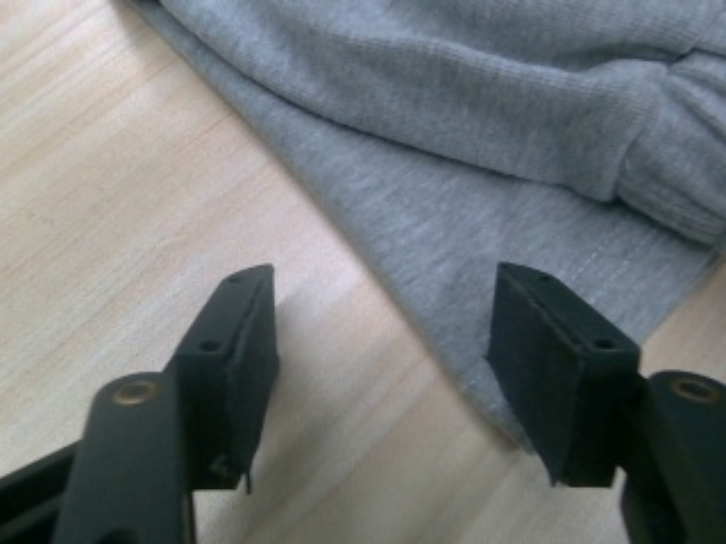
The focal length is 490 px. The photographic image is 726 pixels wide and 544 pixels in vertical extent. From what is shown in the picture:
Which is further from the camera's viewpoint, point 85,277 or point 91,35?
point 91,35

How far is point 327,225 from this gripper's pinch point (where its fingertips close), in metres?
0.025

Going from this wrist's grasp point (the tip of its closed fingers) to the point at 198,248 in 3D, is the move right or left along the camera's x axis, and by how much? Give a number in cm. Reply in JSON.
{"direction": "left", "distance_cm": 4.4}

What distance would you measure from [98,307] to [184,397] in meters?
0.059

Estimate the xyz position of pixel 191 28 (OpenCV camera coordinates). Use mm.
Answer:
(-46, -66, 130)

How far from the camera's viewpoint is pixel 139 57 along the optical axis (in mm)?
138

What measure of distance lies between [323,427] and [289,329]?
0.023 meters

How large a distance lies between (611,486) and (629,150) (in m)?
0.073

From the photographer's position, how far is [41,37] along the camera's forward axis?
0.138m

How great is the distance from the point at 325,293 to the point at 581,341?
0.062m

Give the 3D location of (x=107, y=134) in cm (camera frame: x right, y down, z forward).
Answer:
(-6.9, -3.7, 12.9)

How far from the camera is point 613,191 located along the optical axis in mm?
103

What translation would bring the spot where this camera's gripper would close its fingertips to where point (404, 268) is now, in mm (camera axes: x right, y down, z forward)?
(6, -8, -1)

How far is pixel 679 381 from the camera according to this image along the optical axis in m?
0.068

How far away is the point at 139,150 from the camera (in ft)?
0.418

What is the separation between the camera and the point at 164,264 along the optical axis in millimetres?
117

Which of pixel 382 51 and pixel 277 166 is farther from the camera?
pixel 277 166

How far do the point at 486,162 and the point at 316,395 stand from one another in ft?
0.211

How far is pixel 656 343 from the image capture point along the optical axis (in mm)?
112

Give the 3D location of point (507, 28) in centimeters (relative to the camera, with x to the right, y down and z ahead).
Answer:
(3.4, -5.7, 11.7)

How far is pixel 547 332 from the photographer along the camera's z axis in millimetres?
76

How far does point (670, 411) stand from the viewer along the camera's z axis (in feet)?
0.206

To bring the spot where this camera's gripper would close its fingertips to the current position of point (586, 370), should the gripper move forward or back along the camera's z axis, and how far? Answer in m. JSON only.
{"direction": "back", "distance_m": 0.046}

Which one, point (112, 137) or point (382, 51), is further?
point (112, 137)

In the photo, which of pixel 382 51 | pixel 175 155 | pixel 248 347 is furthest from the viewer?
pixel 175 155

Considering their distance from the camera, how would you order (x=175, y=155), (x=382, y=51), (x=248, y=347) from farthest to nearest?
(x=175, y=155) → (x=382, y=51) → (x=248, y=347)

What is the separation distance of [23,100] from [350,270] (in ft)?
0.338
